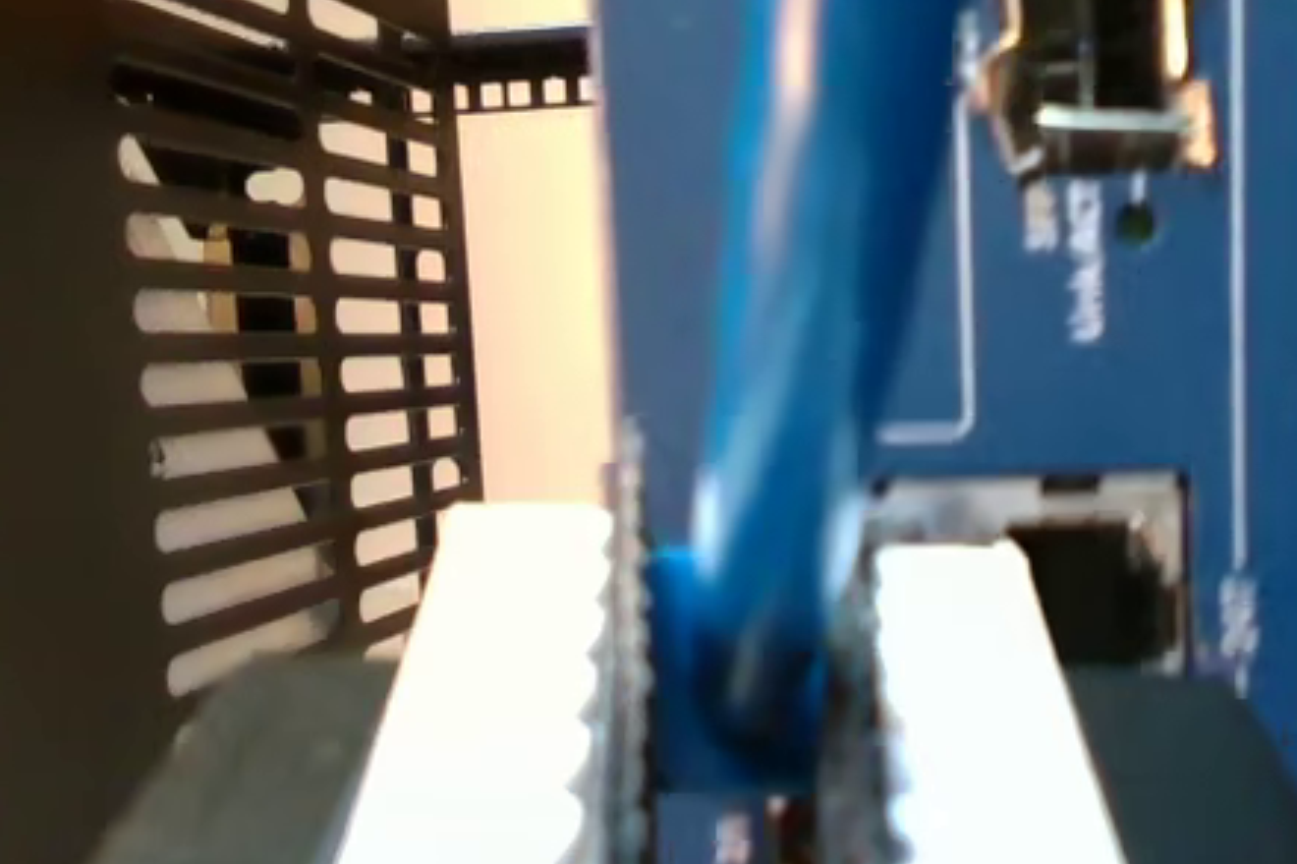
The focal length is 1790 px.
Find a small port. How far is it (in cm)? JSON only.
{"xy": [1089, 89], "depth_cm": 10.8}
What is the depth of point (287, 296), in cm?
41.9
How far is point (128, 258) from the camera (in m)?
0.351
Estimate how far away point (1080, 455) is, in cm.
11.4
